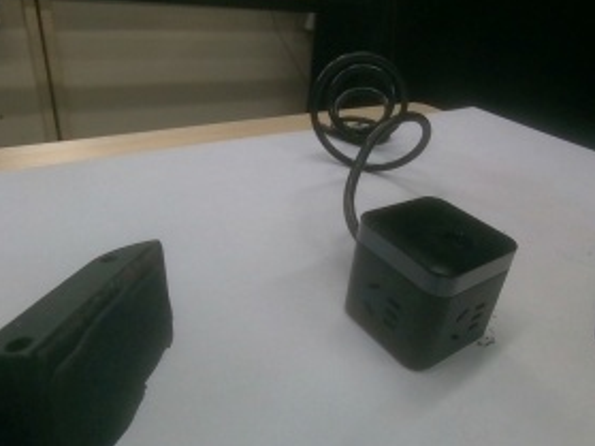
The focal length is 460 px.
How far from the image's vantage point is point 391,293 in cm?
21.1

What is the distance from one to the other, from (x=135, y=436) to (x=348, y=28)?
1.578 metres

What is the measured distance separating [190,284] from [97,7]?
1.343 m

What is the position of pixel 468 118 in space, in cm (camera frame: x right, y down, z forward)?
(23.1, -14.1, 60.9)

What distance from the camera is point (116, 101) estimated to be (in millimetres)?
1501

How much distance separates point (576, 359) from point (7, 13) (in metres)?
1.427

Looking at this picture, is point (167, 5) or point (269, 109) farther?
point (269, 109)

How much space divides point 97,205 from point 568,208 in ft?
1.250

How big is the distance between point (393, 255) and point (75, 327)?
159 mm

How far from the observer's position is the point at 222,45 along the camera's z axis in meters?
1.628

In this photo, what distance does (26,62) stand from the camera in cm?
128.8

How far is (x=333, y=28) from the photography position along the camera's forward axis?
5.396 feet

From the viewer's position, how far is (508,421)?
19.3 cm

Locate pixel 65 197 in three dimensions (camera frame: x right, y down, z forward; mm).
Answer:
(-155, -17, 324)

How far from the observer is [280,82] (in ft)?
6.055

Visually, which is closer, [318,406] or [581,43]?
[318,406]

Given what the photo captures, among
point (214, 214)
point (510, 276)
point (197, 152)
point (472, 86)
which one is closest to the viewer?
point (510, 276)

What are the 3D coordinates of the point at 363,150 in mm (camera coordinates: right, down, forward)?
(45, -48, 309)

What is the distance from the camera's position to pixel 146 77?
151.9cm

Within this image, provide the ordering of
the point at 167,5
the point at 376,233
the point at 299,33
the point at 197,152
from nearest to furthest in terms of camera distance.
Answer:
the point at 376,233 → the point at 197,152 → the point at 167,5 → the point at 299,33

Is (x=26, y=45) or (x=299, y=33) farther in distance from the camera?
(x=299, y=33)

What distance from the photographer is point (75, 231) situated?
0.953 feet

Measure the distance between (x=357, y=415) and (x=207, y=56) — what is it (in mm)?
1598
